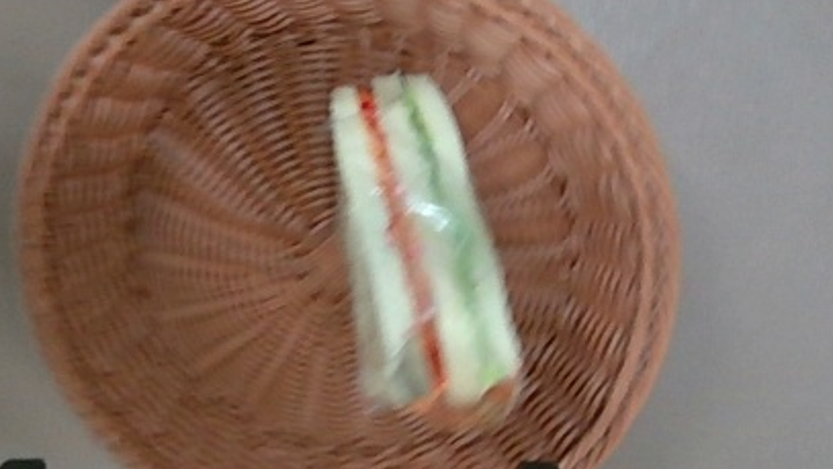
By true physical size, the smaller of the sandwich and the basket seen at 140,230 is the sandwich.
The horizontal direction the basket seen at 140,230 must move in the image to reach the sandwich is right.
